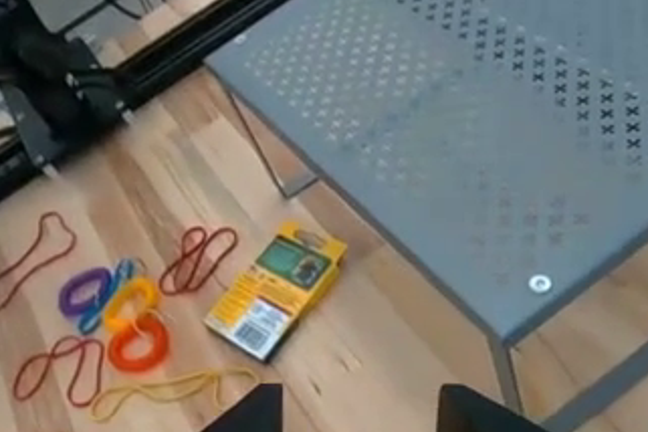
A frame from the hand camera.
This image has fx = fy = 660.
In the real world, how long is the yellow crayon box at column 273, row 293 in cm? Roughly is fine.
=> 11
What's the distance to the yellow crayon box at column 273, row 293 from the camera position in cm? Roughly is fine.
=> 52
